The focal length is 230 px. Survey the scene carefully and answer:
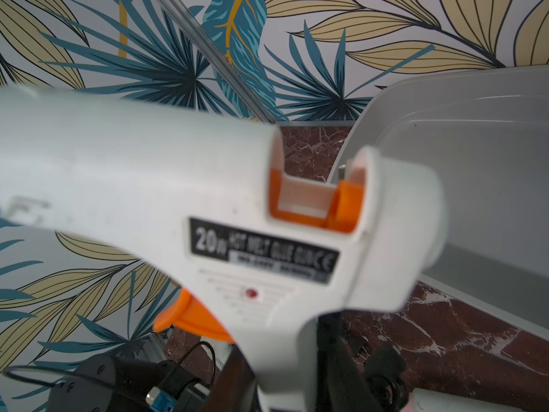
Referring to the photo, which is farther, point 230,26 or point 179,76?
point 179,76

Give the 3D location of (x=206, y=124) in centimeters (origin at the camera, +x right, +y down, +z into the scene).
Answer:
(-1.3, -1.4, 4.5)

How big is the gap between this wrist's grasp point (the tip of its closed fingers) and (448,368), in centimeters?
35.5

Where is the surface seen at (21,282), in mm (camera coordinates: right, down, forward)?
(-506, 143, 495)

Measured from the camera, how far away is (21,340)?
516mm

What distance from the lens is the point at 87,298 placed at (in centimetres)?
58.1

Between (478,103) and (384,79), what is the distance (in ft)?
0.563

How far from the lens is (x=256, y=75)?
0.658m

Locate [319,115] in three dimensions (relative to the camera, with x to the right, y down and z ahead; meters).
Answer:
(0.133, -0.248, 0.671)

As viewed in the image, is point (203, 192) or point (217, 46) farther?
point (217, 46)

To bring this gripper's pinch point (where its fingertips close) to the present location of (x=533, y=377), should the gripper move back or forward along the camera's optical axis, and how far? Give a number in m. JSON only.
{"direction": "forward", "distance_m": 0.167}

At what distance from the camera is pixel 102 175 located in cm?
4.3

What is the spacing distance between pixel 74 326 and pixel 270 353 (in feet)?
2.407

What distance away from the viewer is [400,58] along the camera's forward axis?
0.411m

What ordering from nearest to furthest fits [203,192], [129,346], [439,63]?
[203,192] < [439,63] < [129,346]

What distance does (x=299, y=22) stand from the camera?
0.454m

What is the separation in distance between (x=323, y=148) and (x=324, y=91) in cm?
13.2

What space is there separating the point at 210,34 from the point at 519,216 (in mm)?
738

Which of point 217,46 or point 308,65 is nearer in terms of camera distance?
point 308,65

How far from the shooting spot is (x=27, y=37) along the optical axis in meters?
0.433

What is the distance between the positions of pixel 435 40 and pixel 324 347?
479 millimetres

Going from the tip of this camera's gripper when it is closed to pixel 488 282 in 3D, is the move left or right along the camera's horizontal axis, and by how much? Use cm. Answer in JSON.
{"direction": "right", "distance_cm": 29.9}

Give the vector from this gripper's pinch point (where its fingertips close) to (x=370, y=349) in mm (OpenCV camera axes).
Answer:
(152, 169, 276)

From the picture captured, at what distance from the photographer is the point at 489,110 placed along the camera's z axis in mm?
378

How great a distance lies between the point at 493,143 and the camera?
0.374 metres

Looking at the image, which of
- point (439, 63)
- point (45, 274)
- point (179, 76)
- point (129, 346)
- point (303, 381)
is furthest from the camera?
point (129, 346)

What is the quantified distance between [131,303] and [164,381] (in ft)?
1.679
